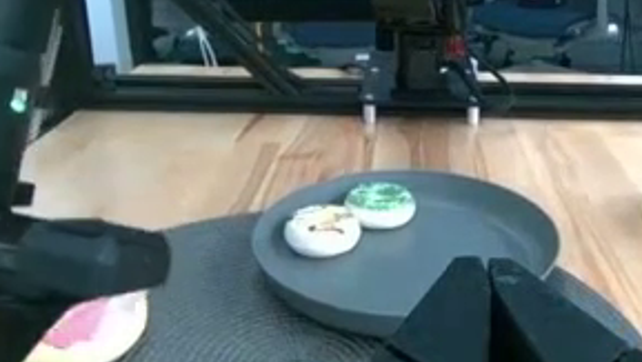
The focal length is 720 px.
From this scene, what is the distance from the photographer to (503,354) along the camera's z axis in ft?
0.277

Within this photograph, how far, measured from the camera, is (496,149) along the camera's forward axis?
66.1cm

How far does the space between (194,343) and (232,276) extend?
69 millimetres

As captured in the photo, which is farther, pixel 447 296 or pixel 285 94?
pixel 285 94

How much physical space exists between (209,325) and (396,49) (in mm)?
426

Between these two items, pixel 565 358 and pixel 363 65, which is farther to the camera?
pixel 363 65

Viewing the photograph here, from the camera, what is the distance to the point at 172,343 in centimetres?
40.1

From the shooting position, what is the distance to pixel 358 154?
0.655 meters

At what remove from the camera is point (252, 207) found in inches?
21.91

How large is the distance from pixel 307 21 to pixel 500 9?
6.537 feet

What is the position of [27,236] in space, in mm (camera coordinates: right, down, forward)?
(-101, 19, 268)

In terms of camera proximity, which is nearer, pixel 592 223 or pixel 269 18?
pixel 592 223

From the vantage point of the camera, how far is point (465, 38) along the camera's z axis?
2.435ft

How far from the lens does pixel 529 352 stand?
7.4 centimetres

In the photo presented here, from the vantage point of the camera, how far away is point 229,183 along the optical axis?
603 millimetres

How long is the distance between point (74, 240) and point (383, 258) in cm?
23.5

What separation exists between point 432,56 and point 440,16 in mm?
44

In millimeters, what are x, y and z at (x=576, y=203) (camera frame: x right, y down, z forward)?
(202, 18, 549)

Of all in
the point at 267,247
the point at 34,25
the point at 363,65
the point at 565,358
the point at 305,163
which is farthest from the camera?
the point at 363,65

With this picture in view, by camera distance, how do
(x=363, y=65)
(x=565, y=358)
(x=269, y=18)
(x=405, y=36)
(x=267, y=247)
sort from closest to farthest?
(x=565, y=358)
(x=267, y=247)
(x=405, y=36)
(x=363, y=65)
(x=269, y=18)

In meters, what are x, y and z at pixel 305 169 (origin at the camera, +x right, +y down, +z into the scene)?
(-0.011, -0.010, 0.625)

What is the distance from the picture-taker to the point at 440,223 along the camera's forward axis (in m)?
0.508

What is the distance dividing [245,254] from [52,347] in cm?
15.0
